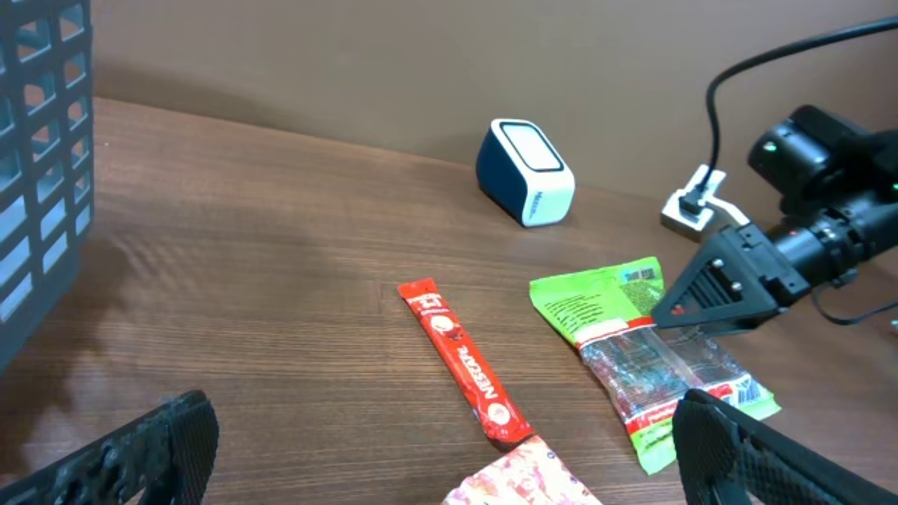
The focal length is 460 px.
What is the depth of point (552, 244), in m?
0.53
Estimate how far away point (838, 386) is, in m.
0.46
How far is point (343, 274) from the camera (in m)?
0.38
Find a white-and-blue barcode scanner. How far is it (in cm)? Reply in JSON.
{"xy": [525, 176], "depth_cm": 51.8}
